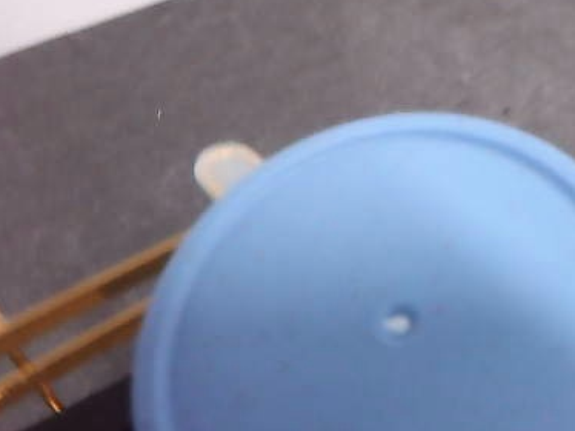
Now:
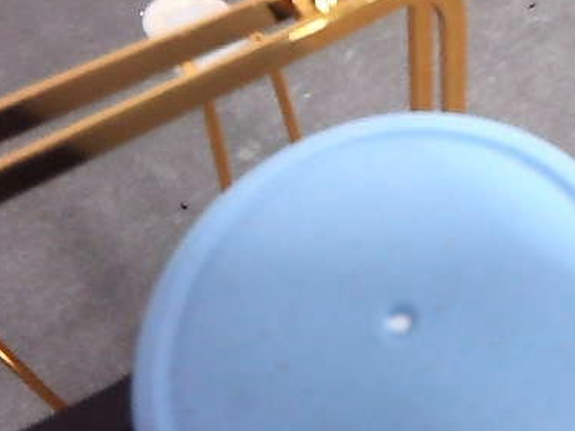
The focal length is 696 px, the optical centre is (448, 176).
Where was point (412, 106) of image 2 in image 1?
hidden
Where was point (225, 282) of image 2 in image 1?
moved
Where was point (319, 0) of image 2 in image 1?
moved
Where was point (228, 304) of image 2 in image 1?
moved
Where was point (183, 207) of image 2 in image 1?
hidden
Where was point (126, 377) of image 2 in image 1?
on the gripper
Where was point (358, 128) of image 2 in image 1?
moved
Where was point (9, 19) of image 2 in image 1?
[38, 117]
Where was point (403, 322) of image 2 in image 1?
moved
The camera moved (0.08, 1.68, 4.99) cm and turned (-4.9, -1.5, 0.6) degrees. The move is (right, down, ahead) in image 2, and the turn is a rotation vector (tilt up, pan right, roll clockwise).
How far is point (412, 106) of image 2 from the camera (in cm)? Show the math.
In image 1: hidden, so can't triangulate
Depth ≈ 16.8 cm
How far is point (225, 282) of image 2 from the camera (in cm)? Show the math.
In image 1: it moved, so can't triangulate
Depth ≈ 8.3 cm
